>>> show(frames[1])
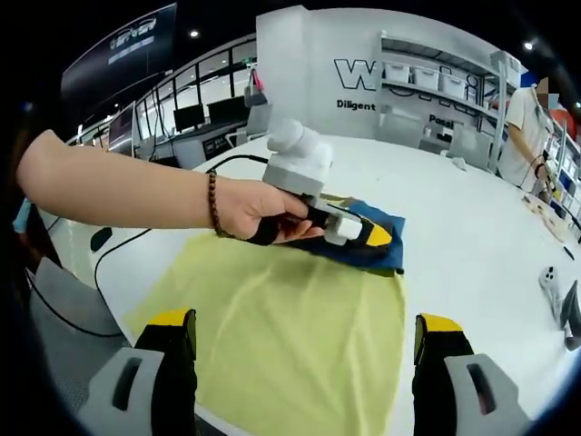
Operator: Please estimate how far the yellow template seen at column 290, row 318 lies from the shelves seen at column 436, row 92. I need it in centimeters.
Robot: 223.9 cm.
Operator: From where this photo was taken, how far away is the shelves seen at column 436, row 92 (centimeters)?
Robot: 119.4 cm.
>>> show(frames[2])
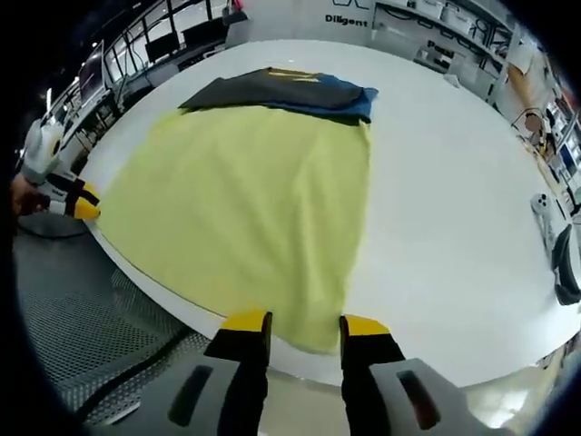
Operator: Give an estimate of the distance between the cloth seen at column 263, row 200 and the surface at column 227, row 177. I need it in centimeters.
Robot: 5.0 cm.
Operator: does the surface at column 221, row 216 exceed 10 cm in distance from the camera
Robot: Yes.
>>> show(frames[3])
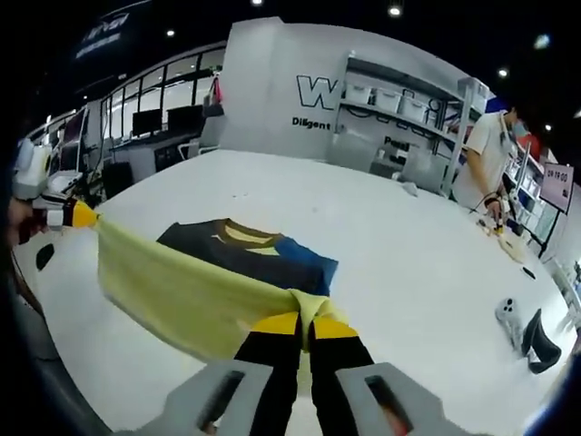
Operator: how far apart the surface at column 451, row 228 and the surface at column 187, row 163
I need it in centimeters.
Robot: 117.1 cm.
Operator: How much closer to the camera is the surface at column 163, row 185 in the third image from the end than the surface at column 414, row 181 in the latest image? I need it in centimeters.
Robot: 162.4 cm.
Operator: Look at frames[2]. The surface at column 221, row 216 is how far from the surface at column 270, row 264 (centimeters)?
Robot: 6.1 cm.
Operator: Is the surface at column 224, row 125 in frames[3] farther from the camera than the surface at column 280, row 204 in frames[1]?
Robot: Yes.
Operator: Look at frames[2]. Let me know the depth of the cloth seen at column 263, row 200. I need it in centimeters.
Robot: 16.0 cm.
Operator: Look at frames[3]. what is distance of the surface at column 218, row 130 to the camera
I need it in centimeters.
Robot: 182.3 cm.
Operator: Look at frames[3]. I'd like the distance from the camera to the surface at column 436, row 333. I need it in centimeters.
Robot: 21.5 cm.
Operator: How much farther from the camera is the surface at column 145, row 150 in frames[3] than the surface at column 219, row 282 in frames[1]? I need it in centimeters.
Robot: 122.1 cm.
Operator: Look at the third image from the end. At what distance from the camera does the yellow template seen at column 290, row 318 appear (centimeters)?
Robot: 20.5 cm.
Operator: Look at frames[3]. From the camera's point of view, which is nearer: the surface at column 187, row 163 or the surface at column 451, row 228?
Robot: The surface at column 451, row 228.
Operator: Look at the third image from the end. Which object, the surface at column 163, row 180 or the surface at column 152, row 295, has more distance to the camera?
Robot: The surface at column 152, row 295.
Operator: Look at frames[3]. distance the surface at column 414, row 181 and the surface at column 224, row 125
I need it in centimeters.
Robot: 216.3 cm.
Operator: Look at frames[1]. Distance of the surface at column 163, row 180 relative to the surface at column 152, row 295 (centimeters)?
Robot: 19.8 cm.
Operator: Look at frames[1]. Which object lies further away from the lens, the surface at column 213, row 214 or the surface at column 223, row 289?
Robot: The surface at column 223, row 289.
